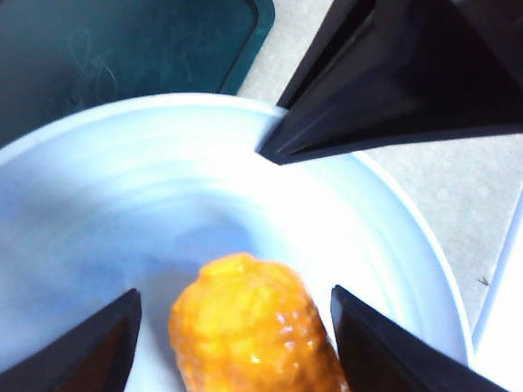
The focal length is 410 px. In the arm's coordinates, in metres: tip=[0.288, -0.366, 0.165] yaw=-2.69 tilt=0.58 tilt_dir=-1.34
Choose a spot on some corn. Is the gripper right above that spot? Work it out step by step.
Corn: pixel (253, 354)
Where the gripper would land: (240, 298)
Error right in the image ~ 0.001 m
Error up in the image ~ -0.014 m
Image right, in the arm's axes = (cos(yaw), sin(yaw)) = (cos(-2.69), sin(-2.69)) = (-0.900, -0.436)
Image up, in the arm's axes = (-sin(yaw), cos(yaw)) = (0.436, -0.900)
Move = error right * image right + error up * image up = 0.001 * (-0.900, -0.436) + (-0.014) * (0.436, -0.900) = (-0.007, 0.012) m
Goal = tip + move = (0.288, -0.366) + (-0.007, 0.012) = (0.281, -0.354) m
Distance to move = sqrt((-0.007)**2 + 0.012**2) = 0.014 m
Lined up (within 0.02 m)? 0.014 < 0.02, so yes
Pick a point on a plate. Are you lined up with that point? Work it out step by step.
Plate: pixel (76, 244)
Where the gripper would land: (240, 298)
Error right in the image ~ -0.055 m
Error up in the image ~ 0.018 m
Image right, in the arm's axes = (cos(yaw), sin(yaw)) = (cos(-2.69), sin(-2.69)) = (-0.900, -0.436)
Image up, in the arm's axes = (-sin(yaw), cos(yaw)) = (0.436, -0.900)
Move = error right * image right + error up * image up = -0.055 * (-0.900, -0.436) + 0.018 * (0.436, -0.900) = (0.057, 0.008) m
Goal = tip + move = (0.288, -0.366) + (0.057, 0.008) = (0.345, -0.358) m
Distance to move = sqrt(0.057**2 + 0.008**2) = 0.058 m
Lined up (within 0.02 m)? 0.058 >= 0.02, so no
